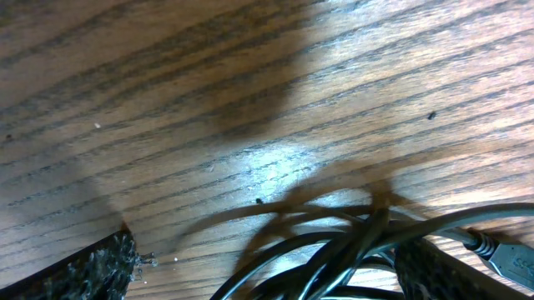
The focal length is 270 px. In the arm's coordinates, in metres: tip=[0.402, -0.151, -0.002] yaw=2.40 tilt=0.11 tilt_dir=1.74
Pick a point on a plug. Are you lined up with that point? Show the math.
Plug: at (506, 257)
Spot straight below the gripper: (263, 233)
Gap right in the image ~ 0.097 m
Gap up in the image ~ -0.013 m
Image right, in the arm's axes = (cos(yaw), sin(yaw)) = (cos(2.40), sin(2.40)) = (-0.737, 0.675)
Image up, in the arm's axes = (-sin(yaw), cos(yaw)) = (-0.675, -0.737)
Move = gap right * image right + gap up * image up = 0.097 * (-0.737, 0.675) + (-0.013) * (-0.675, -0.737) = (-0.063, 0.075) m
Goal = tip + move = (0.402, -0.151) + (-0.063, 0.075) = (0.339, -0.076) m
Length of the move = sqrt((-0.063)**2 + 0.075**2) = 0.098 m
Lined up (within 0.02 m)? 0.098 >= 0.02, so no
